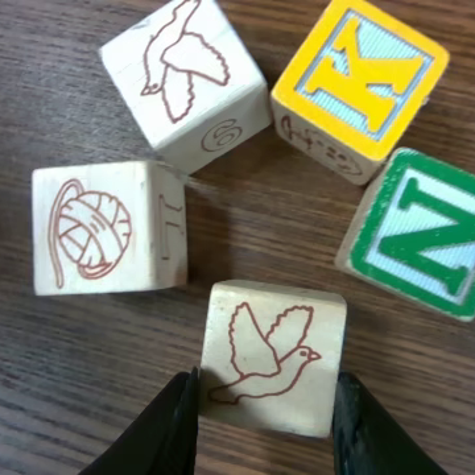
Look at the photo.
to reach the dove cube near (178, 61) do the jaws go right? no
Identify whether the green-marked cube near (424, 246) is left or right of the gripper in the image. right
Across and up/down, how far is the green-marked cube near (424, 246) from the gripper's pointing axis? 3.4 cm right / 3.1 cm up
